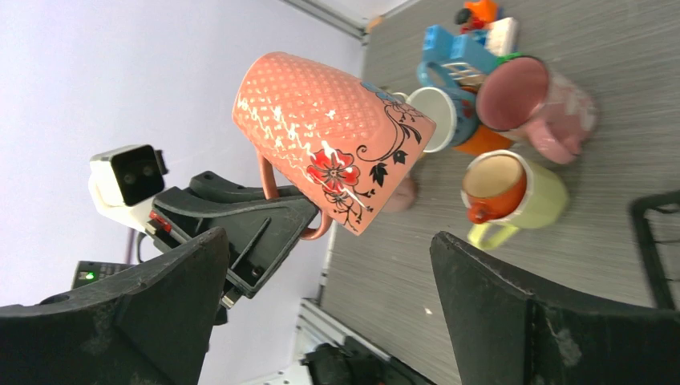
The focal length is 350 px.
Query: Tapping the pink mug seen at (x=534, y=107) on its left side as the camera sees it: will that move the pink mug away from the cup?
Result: yes
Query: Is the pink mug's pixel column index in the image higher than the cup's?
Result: yes
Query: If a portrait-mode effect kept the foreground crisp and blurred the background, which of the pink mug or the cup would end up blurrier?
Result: the pink mug
